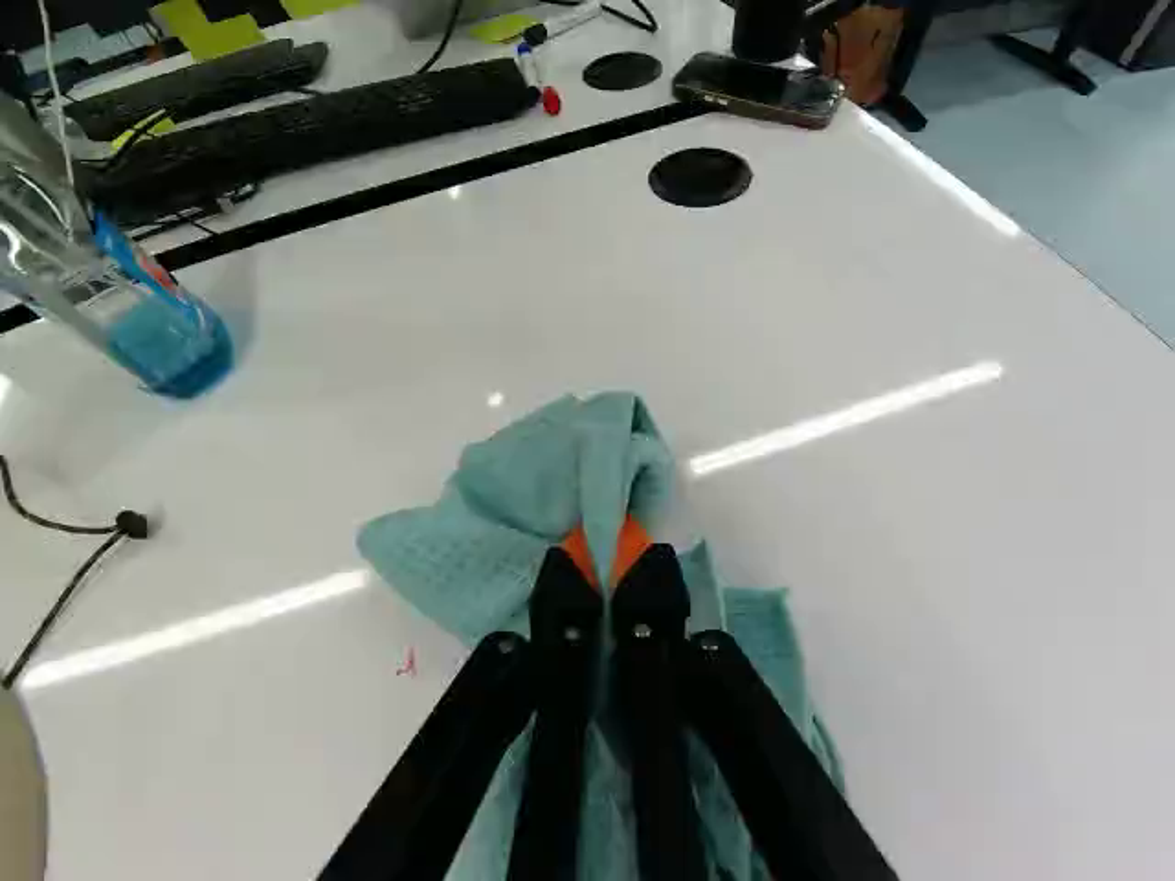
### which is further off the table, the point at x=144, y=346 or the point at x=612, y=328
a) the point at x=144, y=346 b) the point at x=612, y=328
a

